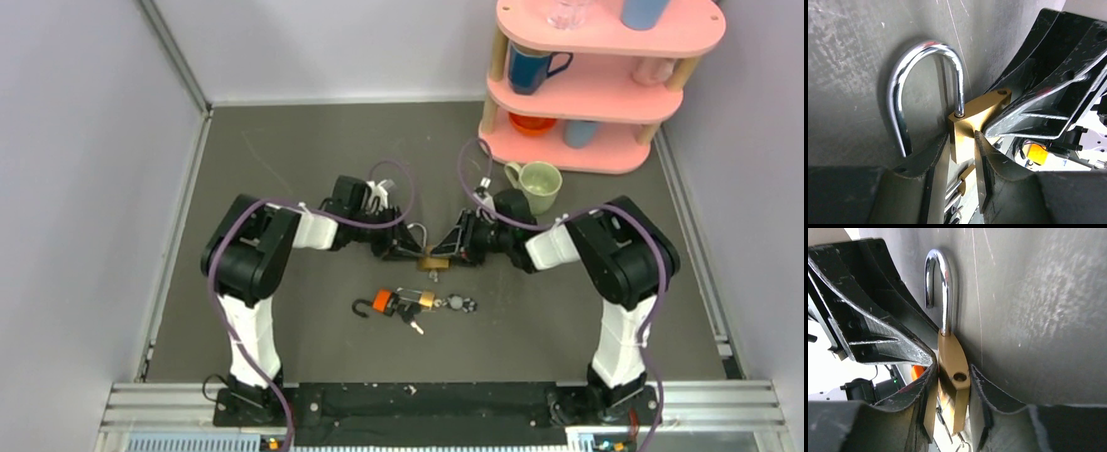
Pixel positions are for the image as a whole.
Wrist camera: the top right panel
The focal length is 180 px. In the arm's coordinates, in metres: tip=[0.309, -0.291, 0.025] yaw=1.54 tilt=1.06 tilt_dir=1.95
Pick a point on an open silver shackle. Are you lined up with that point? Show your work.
Open silver shackle: at (896, 93)
Going straight down, the gripper lands at: (961, 135)
Error right in the image ≈ -0.049 m
Error up in the image ≈ 0.055 m
Image right, in the arm's axes = (cos(yaw), sin(yaw)) = (cos(1.54), sin(1.54)) = (0.031, 1.000)
Image up, in the arm's axes = (-sin(yaw), cos(yaw)) = (-1.000, 0.031)
Move = error right · image right + error up · image up = -0.049 · (0.031, 1.000) + 0.055 · (-1.000, 0.031) = (-0.057, -0.047) m
New position = tip + move = (0.309, -0.291) + (-0.057, -0.047) = (0.252, -0.338) m
Length of the move = √((-0.057)² + (-0.047)²) = 0.074 m
Lined up (within 0.02 m)? 0.074 ≥ 0.02, so no
